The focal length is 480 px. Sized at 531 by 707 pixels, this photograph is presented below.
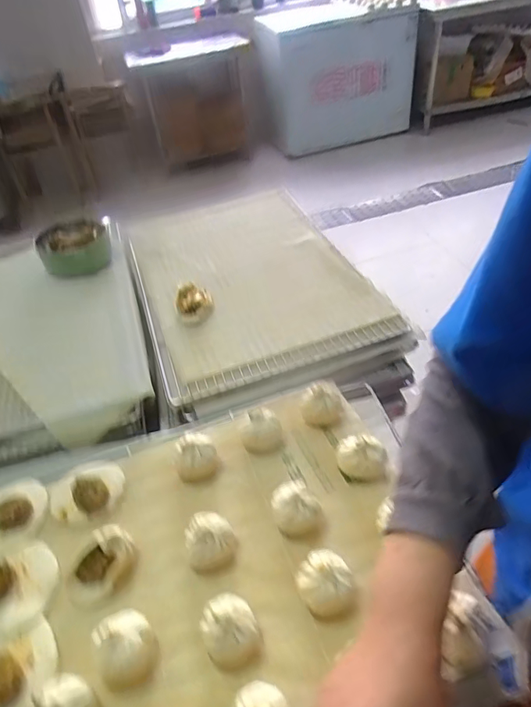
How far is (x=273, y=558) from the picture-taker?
1.746 ft

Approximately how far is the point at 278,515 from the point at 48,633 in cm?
26.9

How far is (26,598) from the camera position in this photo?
0.521 meters

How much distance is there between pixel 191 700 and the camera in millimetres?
449

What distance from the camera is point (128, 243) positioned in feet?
3.525

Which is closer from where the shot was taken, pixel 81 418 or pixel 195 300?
pixel 81 418

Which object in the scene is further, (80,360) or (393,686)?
(80,360)

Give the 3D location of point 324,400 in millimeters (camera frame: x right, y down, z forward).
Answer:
(79, 64, 650)

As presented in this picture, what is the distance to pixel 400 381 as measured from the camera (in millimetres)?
773

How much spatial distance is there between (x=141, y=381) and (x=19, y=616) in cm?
35.2

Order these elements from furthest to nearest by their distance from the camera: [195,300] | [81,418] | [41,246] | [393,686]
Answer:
1. [41,246]
2. [195,300]
3. [81,418]
4. [393,686]

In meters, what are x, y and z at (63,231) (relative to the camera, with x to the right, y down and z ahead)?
(-0.422, -0.255, 1.010)

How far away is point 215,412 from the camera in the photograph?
71.4cm

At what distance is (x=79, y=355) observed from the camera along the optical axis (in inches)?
31.05

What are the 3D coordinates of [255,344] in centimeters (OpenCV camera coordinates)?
(-1.7, -1.6, 85.3)

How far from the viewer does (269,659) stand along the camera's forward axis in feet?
1.509

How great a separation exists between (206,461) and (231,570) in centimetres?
13.4

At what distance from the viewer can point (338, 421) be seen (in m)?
0.657

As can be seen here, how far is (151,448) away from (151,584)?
0.626 feet

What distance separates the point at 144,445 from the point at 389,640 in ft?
1.435

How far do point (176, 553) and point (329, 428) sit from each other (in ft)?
0.826

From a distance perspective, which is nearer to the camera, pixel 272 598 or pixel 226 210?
pixel 272 598

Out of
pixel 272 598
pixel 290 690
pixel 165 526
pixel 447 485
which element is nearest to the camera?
pixel 447 485
